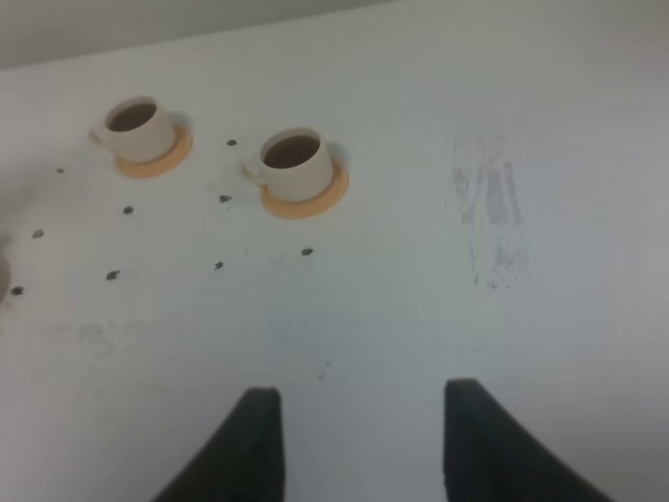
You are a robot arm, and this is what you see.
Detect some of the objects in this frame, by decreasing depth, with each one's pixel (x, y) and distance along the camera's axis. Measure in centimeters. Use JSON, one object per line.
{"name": "round wooden coaster", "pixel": [183, 140], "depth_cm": 59.4}
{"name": "white coffee cup", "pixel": [138, 130], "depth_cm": 55.0}
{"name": "white coffee cup", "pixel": [294, 164], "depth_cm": 51.0}
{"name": "round wooden coaster", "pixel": [338, 187], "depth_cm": 51.0}

